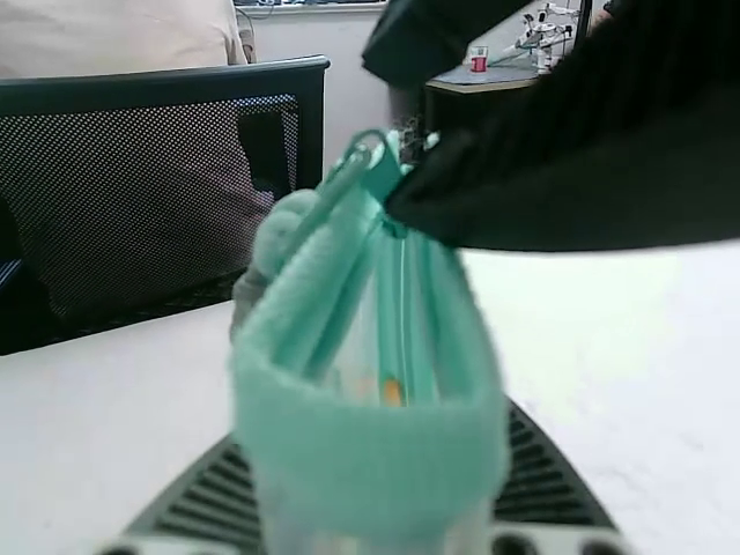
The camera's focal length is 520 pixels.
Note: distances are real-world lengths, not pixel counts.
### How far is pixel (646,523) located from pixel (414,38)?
25.5 centimeters

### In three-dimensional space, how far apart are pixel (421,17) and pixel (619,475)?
26.5 centimeters

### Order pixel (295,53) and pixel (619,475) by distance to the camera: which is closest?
pixel (619,475)

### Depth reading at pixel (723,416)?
29.5 centimeters

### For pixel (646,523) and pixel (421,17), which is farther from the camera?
pixel (646,523)

